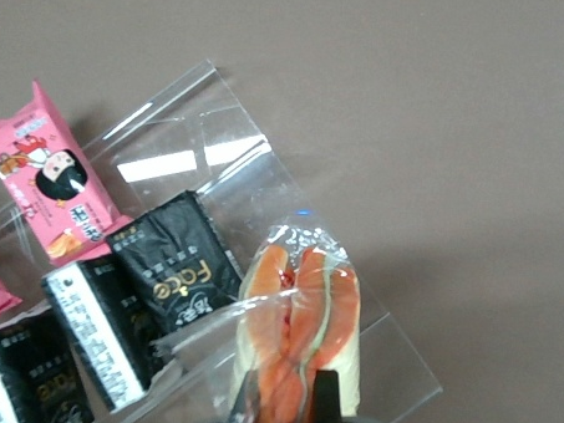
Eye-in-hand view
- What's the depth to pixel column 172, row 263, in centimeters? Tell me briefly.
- The depth is 26.0 centimeters.
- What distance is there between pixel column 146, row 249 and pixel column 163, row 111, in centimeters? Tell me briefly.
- Approximately 15.7 centimeters.
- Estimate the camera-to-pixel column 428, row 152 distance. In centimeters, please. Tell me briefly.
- Maybe 36.5 centimeters.
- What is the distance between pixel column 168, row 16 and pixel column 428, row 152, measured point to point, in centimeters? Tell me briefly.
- Best guess: 22.7 centimeters.
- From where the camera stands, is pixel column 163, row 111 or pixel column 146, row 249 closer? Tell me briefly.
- It's pixel column 146, row 249.
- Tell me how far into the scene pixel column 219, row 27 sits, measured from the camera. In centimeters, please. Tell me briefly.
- Estimated at 37.9 centimeters.
